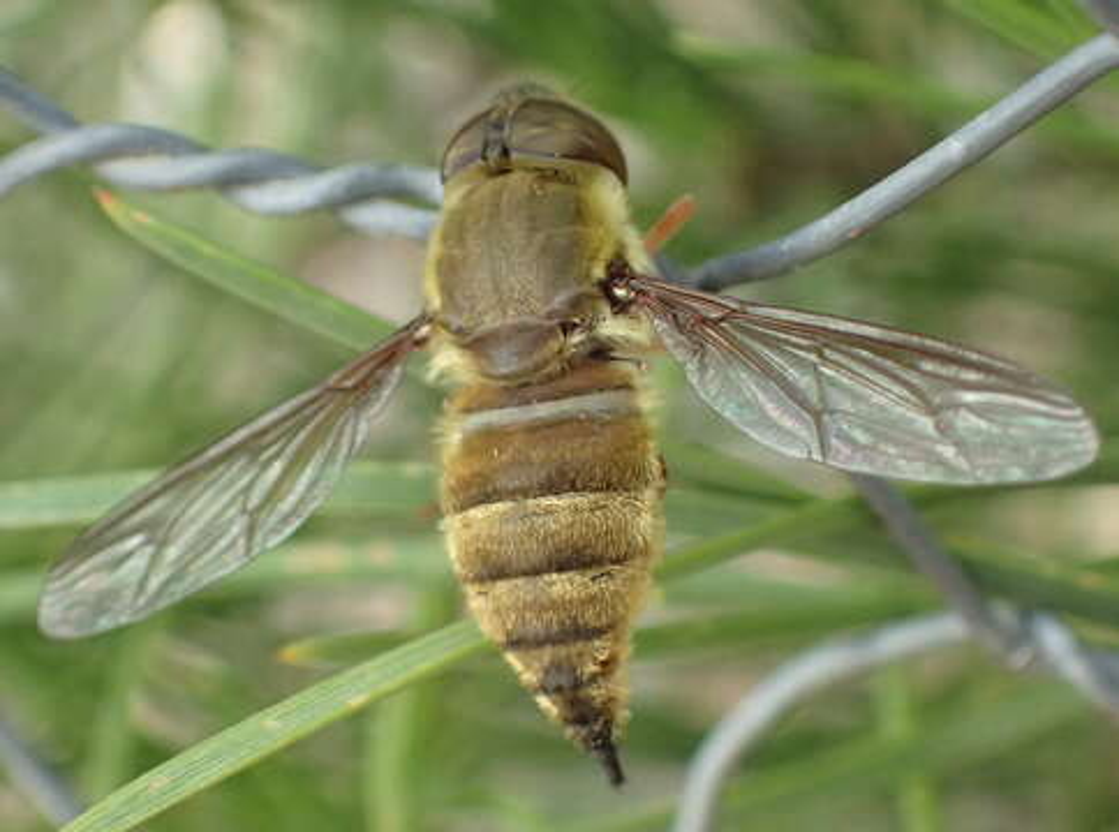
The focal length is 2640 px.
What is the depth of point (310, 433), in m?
0.07
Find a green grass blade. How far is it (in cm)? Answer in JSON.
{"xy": [248, 278], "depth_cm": 6.8}
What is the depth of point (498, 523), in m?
0.07
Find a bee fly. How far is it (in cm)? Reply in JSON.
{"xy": [567, 421], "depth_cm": 7.0}
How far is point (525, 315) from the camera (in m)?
0.07
